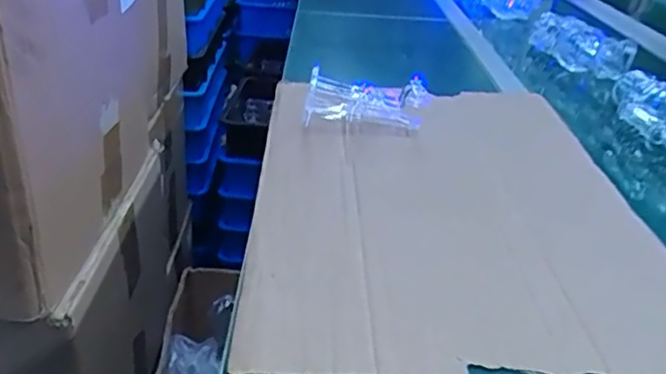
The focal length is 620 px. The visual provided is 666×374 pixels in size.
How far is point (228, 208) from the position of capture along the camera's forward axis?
1267 mm

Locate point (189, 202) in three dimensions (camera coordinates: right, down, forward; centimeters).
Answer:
(-32.2, 3.4, 139.2)

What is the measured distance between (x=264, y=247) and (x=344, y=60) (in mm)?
600

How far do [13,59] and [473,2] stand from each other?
51.45 inches

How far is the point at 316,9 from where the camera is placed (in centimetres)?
122.8

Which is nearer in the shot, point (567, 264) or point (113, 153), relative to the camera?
point (567, 264)

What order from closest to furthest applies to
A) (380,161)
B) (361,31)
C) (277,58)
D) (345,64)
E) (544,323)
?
(544,323)
(380,161)
(345,64)
(361,31)
(277,58)

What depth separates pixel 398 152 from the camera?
0.718m

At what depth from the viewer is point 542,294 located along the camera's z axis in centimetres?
67.9

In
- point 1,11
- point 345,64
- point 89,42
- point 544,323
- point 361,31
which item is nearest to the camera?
point 1,11

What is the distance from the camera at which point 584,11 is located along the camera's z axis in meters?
1.460

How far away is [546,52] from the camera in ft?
3.473

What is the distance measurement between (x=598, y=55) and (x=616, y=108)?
0.122 meters

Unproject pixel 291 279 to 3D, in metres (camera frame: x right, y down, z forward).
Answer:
(-0.030, 0.066, 0.446)

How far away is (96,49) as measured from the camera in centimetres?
63.2

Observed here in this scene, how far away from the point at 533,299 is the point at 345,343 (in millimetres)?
375

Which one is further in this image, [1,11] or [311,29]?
[311,29]

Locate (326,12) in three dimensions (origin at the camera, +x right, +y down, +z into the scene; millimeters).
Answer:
(-12, -330, 1175)

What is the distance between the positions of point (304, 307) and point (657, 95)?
0.555 metres

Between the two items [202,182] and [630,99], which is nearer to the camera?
[630,99]

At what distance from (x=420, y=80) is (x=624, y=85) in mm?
330

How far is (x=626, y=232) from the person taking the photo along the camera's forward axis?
548mm

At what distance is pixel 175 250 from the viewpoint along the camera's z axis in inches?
46.79
